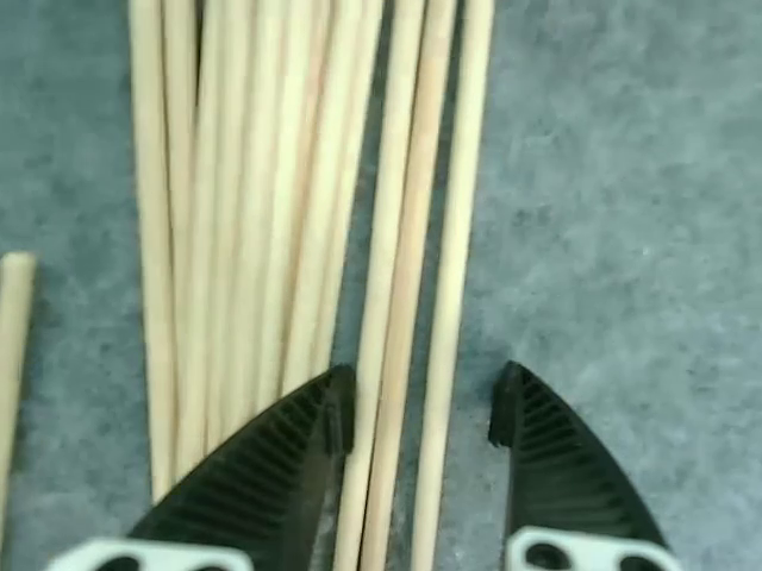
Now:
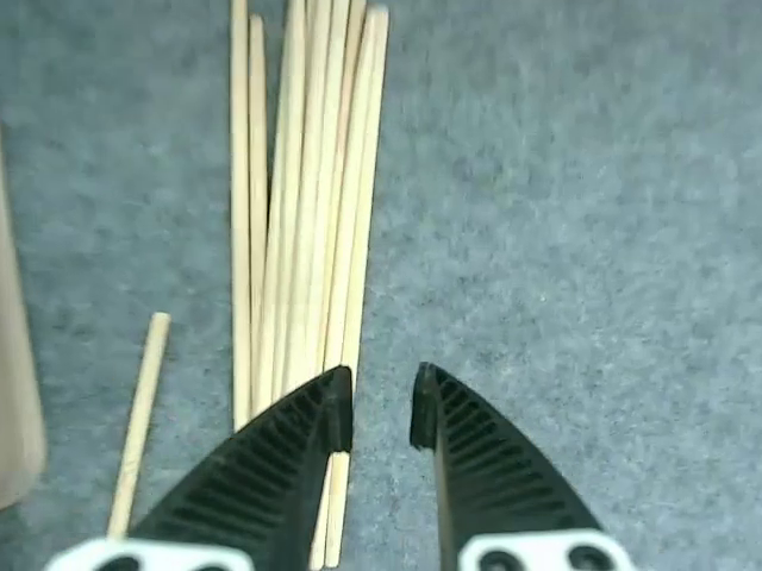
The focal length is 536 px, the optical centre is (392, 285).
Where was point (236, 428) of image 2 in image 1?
[151, 433]
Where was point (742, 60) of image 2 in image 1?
out of view
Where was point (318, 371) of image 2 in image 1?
[283, 354]
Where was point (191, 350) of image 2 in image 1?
[78, 306]
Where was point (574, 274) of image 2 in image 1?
[699, 216]
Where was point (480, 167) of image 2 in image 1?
[568, 25]
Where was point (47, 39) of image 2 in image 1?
out of view
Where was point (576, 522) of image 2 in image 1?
on the gripper
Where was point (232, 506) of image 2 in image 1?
on the gripper
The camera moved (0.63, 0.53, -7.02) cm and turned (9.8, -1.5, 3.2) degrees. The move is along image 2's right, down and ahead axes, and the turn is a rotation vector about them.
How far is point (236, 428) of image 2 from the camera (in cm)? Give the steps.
In image 1: (151, 433)
Lens distortion: small
Without the rotation = (151, 433) rotated by (-9.8, 1.5, -3.2) degrees = (164, 549)
Shift in y = 549 - 428 = 121 px
Pixels from centre = 549 - 285 = 264 px
Depth = (focal length · move down - pixels from centre · move ahead) / shift = (536 · 0.53 - 264 · (-7.02)) / 121 = (284.08 - (-1853.28)) / 121 = 2137.36 / 121 = 17.7 cm
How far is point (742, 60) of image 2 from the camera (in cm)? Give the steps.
In image 1: out of view, so can't triangulate
Depth by eye ≈ 19.8 cm
